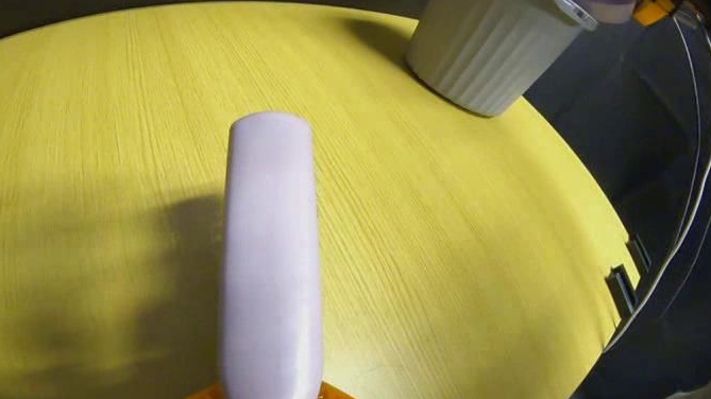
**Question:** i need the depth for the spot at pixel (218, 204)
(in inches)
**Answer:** ~8.5 inches.

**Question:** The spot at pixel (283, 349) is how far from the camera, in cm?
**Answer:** ~9.7 centimeters.

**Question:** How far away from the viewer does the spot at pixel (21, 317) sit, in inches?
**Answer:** ~4.5 inches.

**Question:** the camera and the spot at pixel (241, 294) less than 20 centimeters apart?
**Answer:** Yes.

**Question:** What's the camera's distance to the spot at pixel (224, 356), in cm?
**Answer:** ~9.5 centimeters.

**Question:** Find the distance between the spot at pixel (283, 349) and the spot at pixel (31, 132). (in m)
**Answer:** ~0.282 meters.

